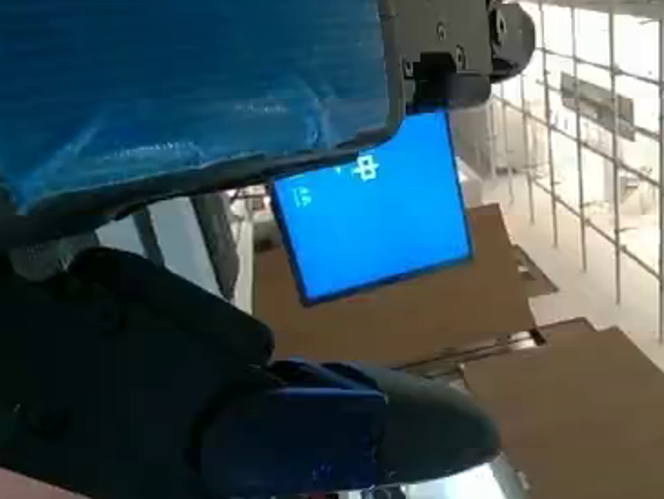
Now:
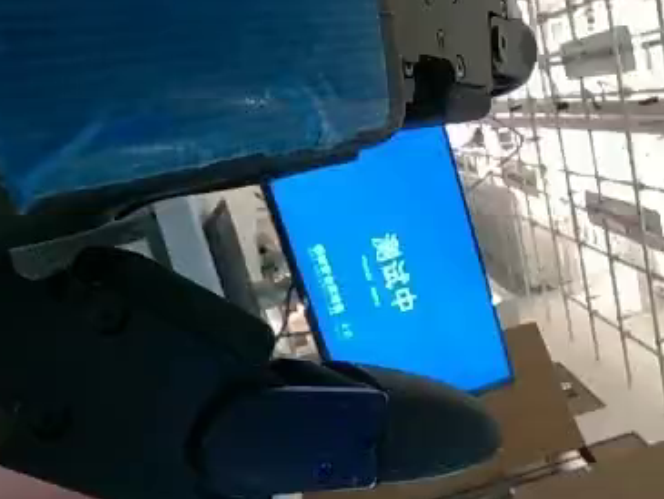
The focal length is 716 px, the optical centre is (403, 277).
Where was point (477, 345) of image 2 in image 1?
[439, 226]
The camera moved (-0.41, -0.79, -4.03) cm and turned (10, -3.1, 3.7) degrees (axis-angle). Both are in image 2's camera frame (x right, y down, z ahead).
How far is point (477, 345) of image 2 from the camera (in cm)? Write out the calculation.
Match in image 1: (439, 226)
Lens distortion: small
Corrected for the turn = (439, 226) rotated by (-10, 3.1, -3.7) degrees = (479, 348)
Shift in y = 348 - 345 = 3 px, too small to triangulate
Depth ~ 142.5 cm
